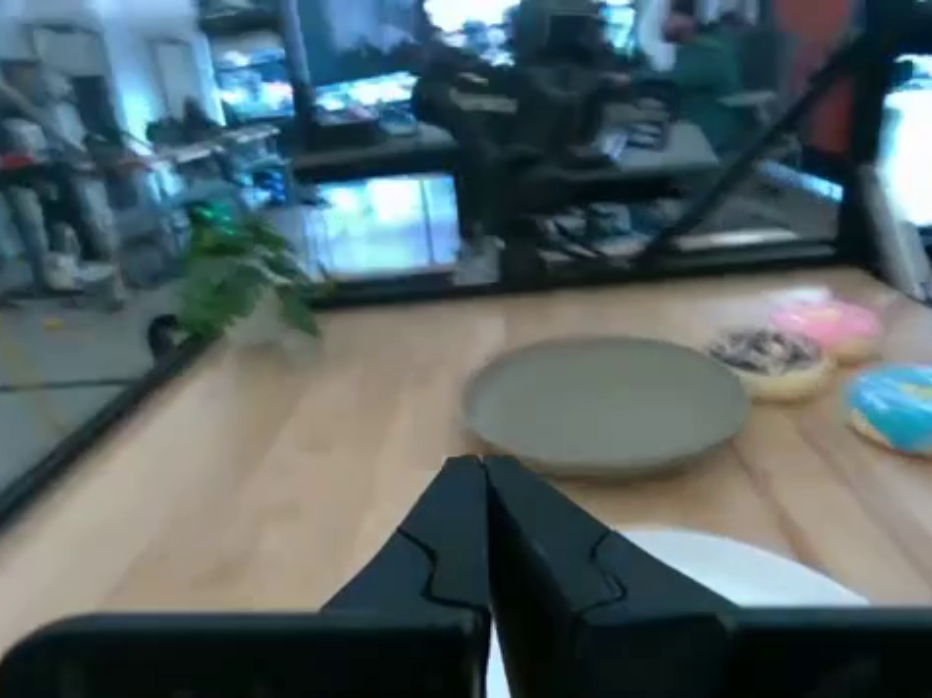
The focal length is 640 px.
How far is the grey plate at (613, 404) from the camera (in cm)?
43.7
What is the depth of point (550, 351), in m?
0.550
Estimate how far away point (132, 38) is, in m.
3.114
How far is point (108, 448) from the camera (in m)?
0.536
